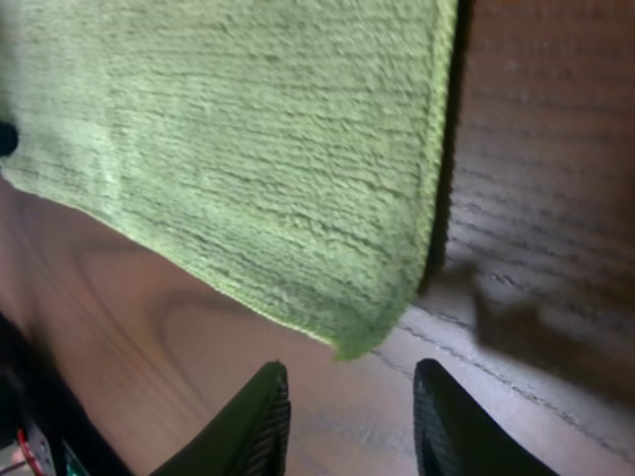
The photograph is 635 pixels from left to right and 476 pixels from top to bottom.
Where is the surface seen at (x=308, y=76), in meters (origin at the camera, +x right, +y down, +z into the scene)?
(-0.002, -0.043, 0.113)

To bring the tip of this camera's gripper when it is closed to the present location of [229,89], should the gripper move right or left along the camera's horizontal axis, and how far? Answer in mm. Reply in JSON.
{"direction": "left", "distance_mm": 33}

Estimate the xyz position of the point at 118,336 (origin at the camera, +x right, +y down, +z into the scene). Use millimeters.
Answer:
(-120, 60, 267)

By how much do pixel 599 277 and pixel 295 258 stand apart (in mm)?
81

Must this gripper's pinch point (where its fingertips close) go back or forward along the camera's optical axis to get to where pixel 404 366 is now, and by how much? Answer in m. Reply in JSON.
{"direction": "forward", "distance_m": 0.023}

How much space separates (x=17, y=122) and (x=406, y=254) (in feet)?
0.92

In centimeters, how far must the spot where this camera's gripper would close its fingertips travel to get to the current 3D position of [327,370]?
4.6

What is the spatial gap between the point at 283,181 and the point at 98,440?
33.7 centimetres

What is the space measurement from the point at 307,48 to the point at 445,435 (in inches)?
3.75

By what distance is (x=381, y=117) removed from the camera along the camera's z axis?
0.10m

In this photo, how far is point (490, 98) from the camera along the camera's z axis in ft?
0.28

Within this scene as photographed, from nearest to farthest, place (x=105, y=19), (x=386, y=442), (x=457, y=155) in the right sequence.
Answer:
1. (x=457, y=155)
2. (x=386, y=442)
3. (x=105, y=19)

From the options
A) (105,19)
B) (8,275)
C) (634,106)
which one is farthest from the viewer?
(8,275)

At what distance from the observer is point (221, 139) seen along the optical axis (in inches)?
5.65

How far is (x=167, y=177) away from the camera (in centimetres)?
17.2

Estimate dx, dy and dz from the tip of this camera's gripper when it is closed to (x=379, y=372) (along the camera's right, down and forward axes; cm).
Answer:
(1.2, 0.5, 3.0)

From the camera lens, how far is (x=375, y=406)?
0.13 m

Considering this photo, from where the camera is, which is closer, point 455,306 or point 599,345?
point 599,345

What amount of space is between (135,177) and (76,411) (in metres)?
0.30

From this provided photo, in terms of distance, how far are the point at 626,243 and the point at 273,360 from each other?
12.1 cm

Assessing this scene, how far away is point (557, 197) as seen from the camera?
3.15 inches

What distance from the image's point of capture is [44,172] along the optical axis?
0.846ft

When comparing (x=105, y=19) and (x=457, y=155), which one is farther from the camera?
(x=105, y=19)

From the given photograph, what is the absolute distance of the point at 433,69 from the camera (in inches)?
3.50

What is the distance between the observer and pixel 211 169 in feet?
0.49

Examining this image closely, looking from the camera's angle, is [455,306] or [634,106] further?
[455,306]

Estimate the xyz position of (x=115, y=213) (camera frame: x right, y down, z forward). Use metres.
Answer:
(-0.094, -0.012, 0.208)
